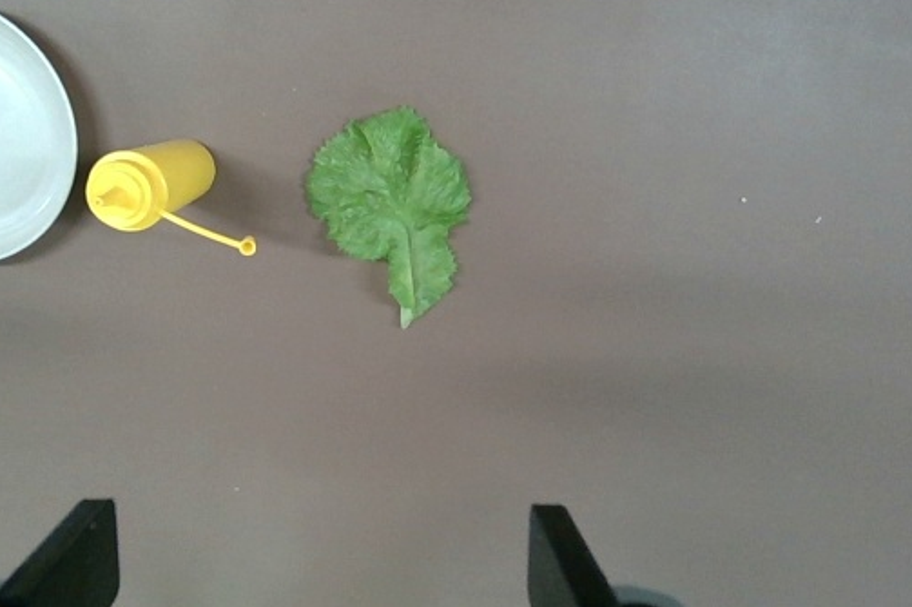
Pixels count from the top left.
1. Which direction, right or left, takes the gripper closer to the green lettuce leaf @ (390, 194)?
Right.
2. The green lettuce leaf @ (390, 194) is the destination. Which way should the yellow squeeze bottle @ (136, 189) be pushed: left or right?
Right.
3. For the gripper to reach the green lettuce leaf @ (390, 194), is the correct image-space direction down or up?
Up.
